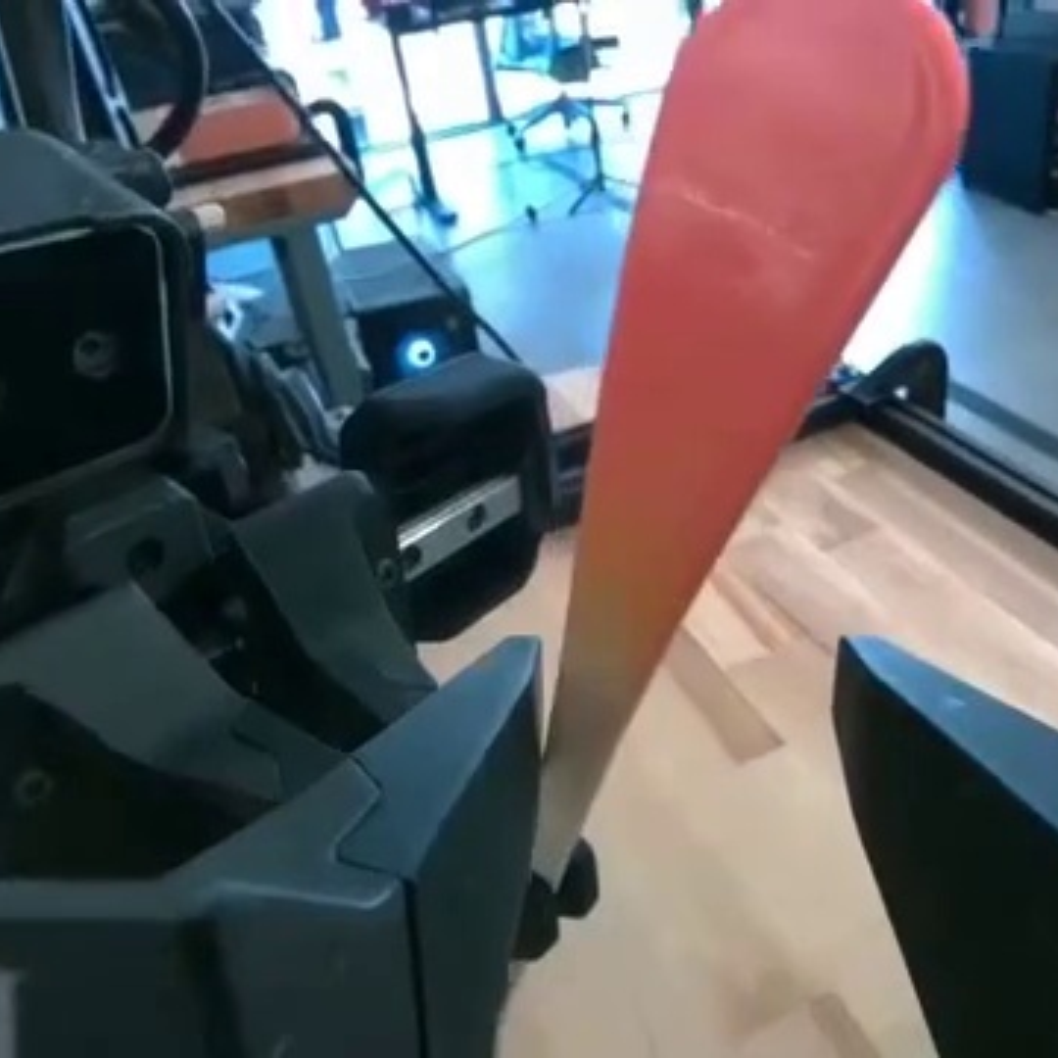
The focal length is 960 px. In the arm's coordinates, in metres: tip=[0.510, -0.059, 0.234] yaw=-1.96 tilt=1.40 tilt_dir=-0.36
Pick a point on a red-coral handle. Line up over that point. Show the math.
Red-coral handle: at (747, 324)
Where the gripper would land: below the image
Error right in the image ≈ 0.006 m
Error up in the image ≈ -0.022 m, ignoring height (the point only appears above the landing spot because of the viewpoint)
Image right, in the arm's axes = (cos(yaw), sin(yaw)) = (cos(-1.96), sin(-1.96)) = (-0.379, -0.925)
Image up, in the arm's axes = (-sin(yaw), cos(yaw)) = (0.925, -0.379)
Move = error right × image right + error up × image up = 0.006 × (-0.379, -0.925) + (-0.022) × (0.925, -0.379) = (-0.023, 0.003) m
Target = tip + move = (0.510, -0.059) + (-0.023, 0.003) = (0.487, -0.056) m
Length of the move = √((-0.023)² + 0.003²) = 0.023 m
Already lined up (within 0.02 m)? 0.023 ≥ 0.02, so no
